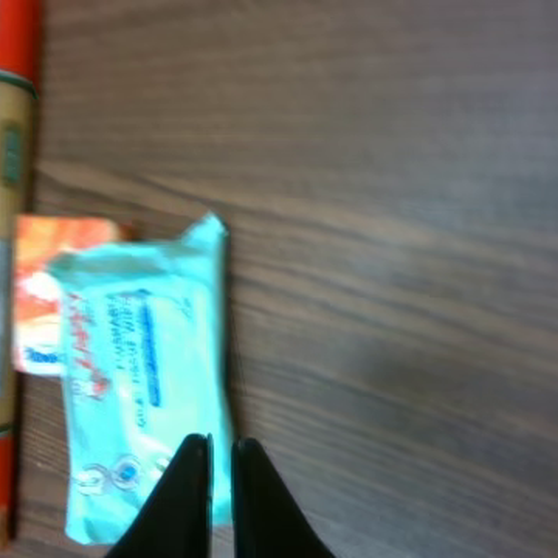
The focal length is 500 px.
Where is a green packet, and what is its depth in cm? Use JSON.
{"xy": [143, 287], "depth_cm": 20.7}
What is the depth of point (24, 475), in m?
0.272
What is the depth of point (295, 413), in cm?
21.5
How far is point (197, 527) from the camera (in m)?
0.068
